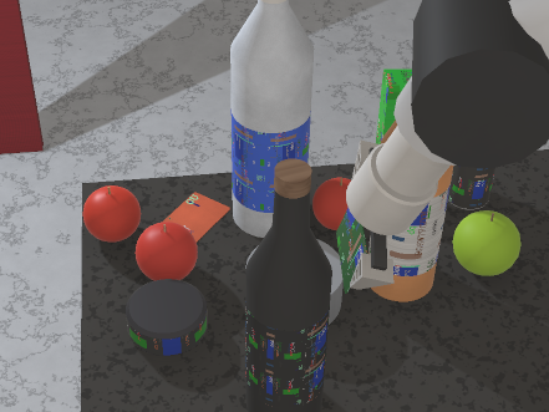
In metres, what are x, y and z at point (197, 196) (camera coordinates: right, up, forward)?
(-0.095, 0.012, 1.252)

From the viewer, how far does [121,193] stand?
1.164 m

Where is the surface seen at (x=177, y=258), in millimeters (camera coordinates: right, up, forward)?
(-105, -56, 1103)

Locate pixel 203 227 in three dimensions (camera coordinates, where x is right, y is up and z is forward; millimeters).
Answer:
(-84, -25, 1210)

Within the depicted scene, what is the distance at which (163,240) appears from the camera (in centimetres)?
110.4

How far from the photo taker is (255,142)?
3.637 ft

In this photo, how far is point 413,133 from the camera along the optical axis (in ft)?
2.538

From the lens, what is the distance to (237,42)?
106.3cm

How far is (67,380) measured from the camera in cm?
202.1

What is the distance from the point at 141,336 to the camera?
3.439 ft

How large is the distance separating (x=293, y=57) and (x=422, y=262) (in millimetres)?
256

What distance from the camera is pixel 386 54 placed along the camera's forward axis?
2913 mm

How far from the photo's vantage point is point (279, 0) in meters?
1.024
